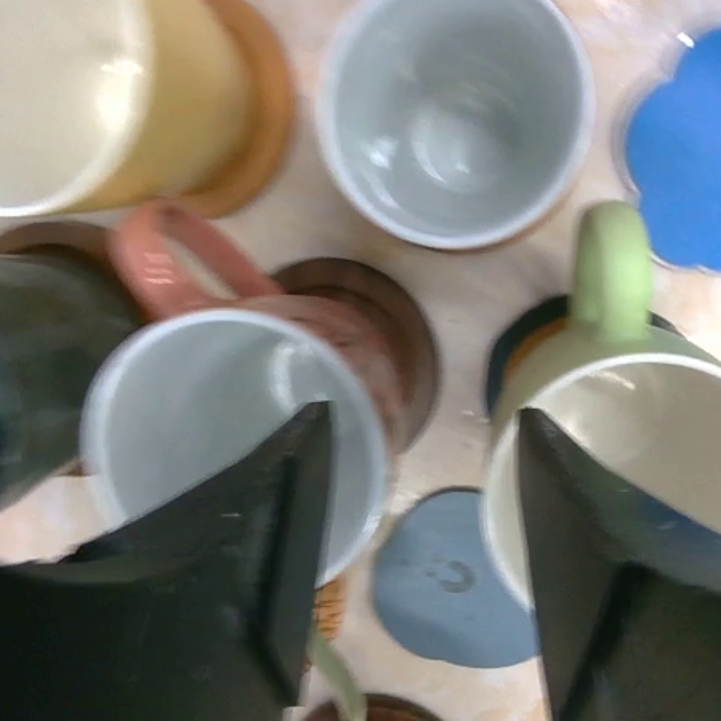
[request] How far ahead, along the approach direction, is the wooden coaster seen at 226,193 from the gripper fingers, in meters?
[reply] 0.135
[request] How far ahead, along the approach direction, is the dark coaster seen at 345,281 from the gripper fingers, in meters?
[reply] 0.111
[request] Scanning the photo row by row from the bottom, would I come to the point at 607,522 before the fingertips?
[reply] Yes
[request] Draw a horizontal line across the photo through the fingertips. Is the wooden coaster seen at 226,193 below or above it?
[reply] Above
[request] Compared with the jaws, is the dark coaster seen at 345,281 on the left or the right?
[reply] left
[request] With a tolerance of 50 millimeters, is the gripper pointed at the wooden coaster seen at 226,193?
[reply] No
